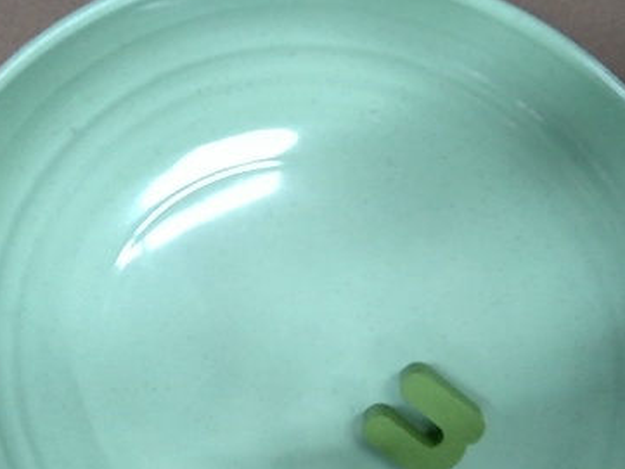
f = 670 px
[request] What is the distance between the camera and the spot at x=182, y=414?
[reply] I'd estimate 17.5 cm.
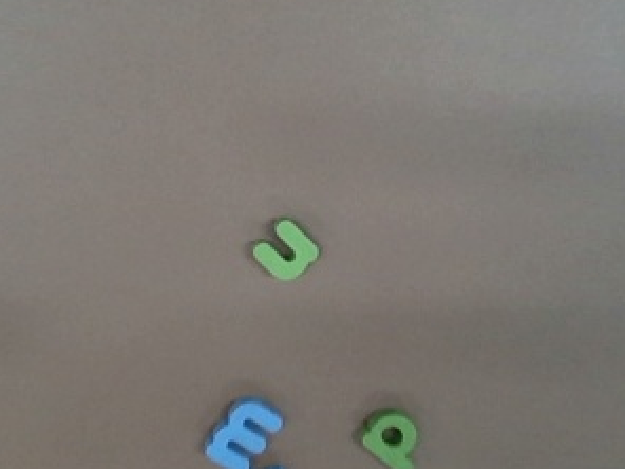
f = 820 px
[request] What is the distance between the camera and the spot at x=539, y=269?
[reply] I'd estimate 40.3 cm.
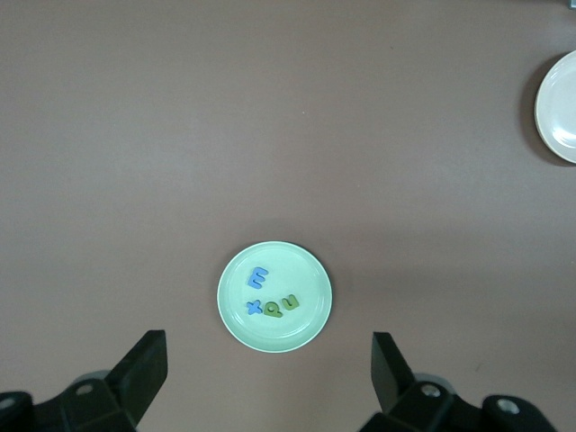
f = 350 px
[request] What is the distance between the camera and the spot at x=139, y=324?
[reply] I'd estimate 63.5 cm.
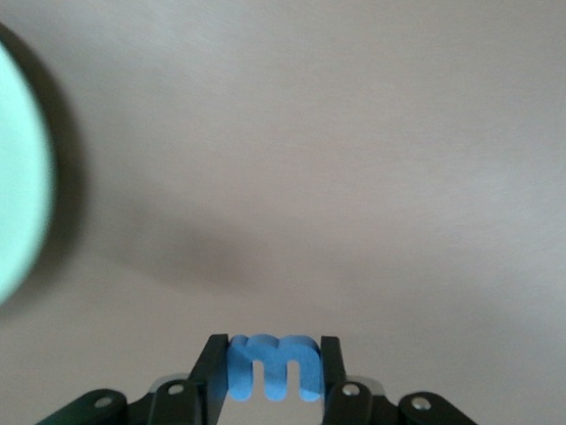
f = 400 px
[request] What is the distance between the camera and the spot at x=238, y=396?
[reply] I'd estimate 14.8 cm.
